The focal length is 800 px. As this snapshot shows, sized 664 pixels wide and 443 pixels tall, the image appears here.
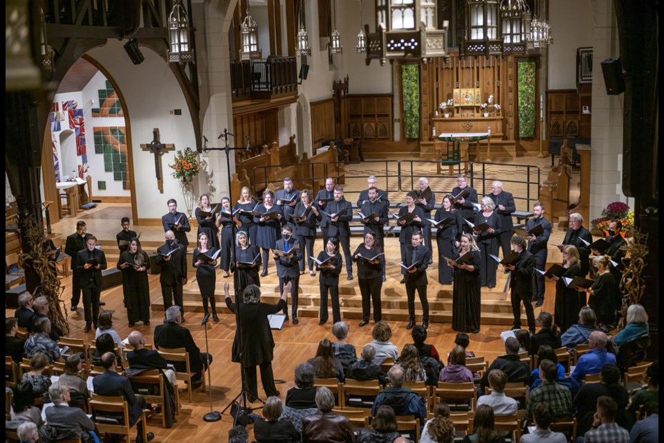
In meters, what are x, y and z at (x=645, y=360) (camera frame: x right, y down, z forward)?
(3.98, 1.76, 10.12)

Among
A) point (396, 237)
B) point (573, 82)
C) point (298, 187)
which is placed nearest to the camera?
point (396, 237)

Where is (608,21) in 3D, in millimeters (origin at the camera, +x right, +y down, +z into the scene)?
(5050, -3659, 14570)

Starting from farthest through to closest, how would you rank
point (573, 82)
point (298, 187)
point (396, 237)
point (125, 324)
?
point (573, 82), point (298, 187), point (396, 237), point (125, 324)

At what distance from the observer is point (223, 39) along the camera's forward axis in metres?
17.3

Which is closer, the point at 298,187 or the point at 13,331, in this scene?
the point at 13,331

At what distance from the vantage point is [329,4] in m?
25.8

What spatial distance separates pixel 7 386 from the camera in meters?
8.40

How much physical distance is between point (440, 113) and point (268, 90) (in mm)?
9770

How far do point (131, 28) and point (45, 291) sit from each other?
5178mm

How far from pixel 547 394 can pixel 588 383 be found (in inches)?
22.2

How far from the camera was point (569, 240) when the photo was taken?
12.0 meters

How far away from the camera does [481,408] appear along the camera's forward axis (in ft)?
21.4

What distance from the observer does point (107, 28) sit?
14.3m

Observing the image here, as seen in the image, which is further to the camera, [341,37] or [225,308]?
[341,37]

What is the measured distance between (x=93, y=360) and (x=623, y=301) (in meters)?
6.95

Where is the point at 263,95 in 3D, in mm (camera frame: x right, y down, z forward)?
(-1702, -3105, 19719)

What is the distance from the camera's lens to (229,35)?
68.2 ft

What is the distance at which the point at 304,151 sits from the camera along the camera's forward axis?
24.5 metres

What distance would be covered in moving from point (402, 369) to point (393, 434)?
103cm

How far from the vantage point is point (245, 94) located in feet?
62.6

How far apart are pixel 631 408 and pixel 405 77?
21.8 m
